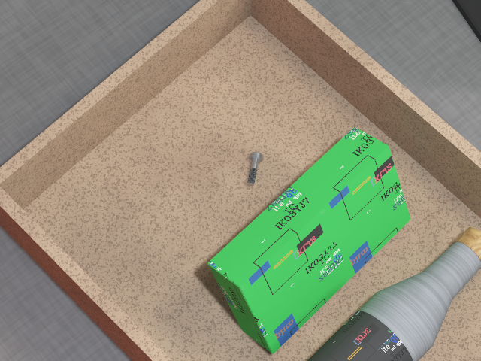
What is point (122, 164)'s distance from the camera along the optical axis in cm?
102.3

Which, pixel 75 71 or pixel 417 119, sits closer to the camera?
pixel 417 119

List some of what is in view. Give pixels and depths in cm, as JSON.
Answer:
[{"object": "bolt", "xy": [254, 166], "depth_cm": 101.6}]

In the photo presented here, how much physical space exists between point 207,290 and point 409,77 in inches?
10.44

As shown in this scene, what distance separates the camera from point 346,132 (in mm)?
1040

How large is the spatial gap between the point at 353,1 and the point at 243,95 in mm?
139

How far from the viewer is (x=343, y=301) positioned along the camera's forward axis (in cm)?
98.2

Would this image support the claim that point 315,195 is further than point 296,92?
No

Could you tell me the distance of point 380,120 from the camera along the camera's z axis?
1030 mm

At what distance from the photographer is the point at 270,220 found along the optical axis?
91.4 cm

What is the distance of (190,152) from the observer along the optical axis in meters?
1.029

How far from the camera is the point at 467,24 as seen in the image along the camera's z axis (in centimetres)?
108.9

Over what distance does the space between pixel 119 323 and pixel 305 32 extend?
30.0 cm

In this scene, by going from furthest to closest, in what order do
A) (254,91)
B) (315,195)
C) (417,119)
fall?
1. (254,91)
2. (417,119)
3. (315,195)

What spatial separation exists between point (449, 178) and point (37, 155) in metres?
0.337

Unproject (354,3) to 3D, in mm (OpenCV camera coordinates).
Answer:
(103, -160, 1094)

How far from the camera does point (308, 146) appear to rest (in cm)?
103.4

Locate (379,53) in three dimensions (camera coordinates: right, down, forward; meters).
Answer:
(0.123, -0.113, 1.075)
